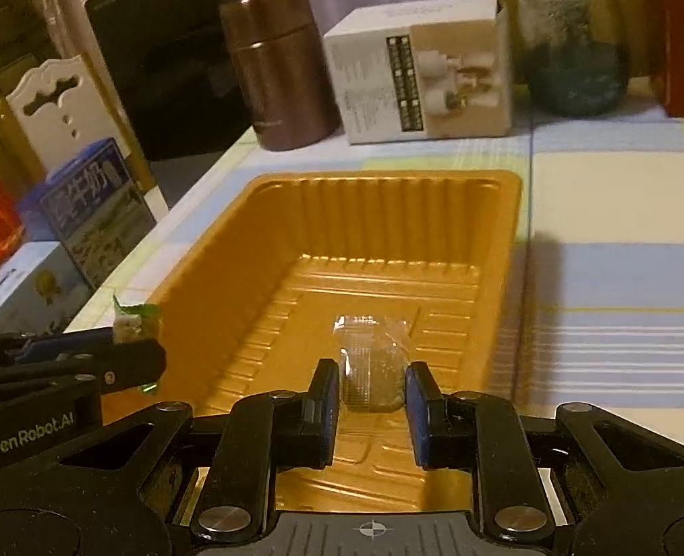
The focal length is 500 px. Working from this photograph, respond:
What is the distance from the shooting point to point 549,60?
460 millimetres

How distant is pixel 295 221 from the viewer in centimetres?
40.1

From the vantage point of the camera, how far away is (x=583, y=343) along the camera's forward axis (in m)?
0.27

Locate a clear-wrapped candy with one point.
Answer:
[372, 366]

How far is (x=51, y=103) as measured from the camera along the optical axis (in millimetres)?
1176

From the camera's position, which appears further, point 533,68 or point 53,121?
point 53,121

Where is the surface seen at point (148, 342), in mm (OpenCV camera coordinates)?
(-84, 28, 206)

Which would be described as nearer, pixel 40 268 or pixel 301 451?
pixel 301 451

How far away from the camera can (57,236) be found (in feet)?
2.52

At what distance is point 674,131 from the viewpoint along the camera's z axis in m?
0.42

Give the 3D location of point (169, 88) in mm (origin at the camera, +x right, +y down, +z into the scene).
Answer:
(-324, -346, 851)

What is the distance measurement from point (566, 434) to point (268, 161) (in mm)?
549

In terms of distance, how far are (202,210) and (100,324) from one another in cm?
17.6

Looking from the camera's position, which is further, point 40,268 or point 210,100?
point 210,100

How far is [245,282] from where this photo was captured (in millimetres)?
365

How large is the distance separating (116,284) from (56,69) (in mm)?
1119

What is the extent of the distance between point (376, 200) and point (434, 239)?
0.05 m

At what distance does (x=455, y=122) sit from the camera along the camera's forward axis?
0.50 metres
